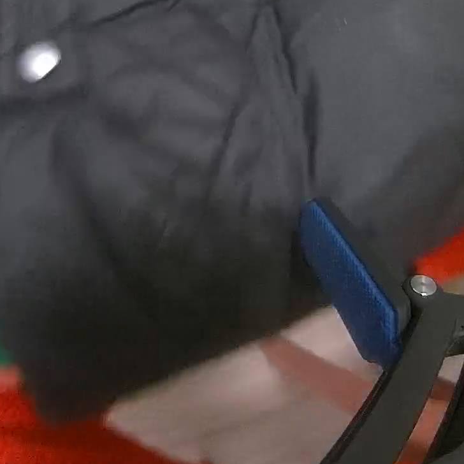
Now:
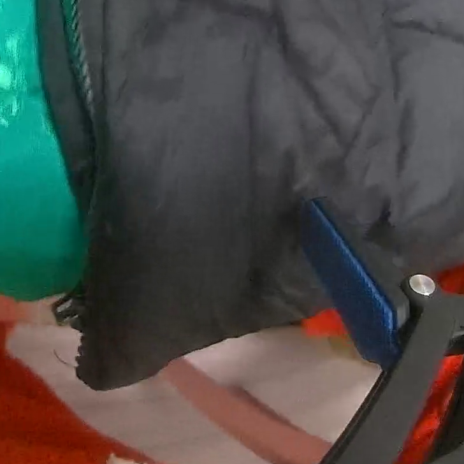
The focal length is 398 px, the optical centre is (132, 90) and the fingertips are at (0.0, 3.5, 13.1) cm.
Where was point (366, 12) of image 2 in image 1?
[215, 12]
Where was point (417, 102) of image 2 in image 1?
[321, 77]
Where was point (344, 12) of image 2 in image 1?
[176, 34]
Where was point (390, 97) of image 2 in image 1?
[285, 89]
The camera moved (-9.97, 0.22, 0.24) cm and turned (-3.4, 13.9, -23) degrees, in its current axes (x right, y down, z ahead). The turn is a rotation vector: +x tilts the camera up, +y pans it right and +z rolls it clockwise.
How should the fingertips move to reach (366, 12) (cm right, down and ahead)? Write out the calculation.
Match in image 1: (215, 12)
Lens distortion: too large to triangulate
Depth by eye ≈ 15.6 cm
Right of the camera ≈ 10.6 cm
Down from the camera ≈ -3.6 cm
Offset = (right, down, depth) - fingertips = (10.6, -3.6, 15.6) - (0.0, 3.5, 13.1) = (10.6, -7.1, 2.5) cm
Is that point where the fingertips would close? no
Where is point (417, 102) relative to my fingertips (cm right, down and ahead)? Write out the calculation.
Match in image 1: (321, 77)
Lens distortion: too large to triangulate
Depth by eye ≈ 14.9 cm
Right of the camera ≈ 13.1 cm
Down from the camera ≈ 0.5 cm
Offset = (right, down, depth) - fingertips = (13.1, 0.5, 14.9) - (0.0, 3.5, 13.1) = (13.1, -3.0, 1.8) cm
Is that point where the fingertips would close? no
